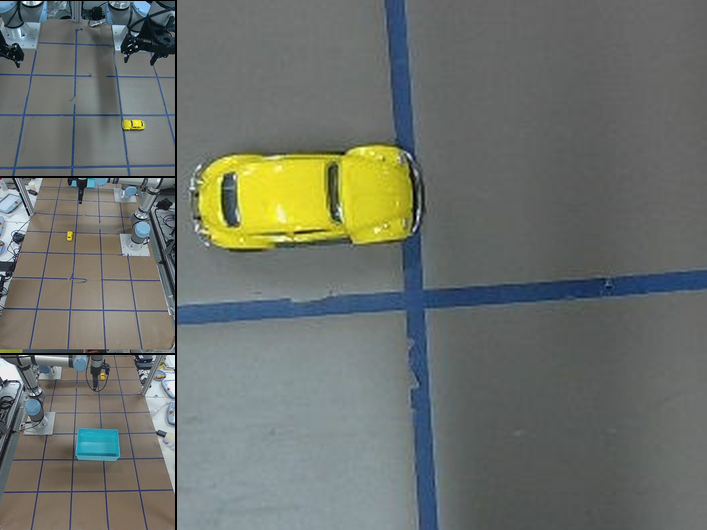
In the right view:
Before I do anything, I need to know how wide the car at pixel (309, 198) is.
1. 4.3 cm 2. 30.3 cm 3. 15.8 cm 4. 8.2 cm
1. 4.3 cm
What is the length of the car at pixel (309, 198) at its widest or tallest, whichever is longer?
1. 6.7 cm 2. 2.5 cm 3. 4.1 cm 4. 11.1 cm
4. 11.1 cm
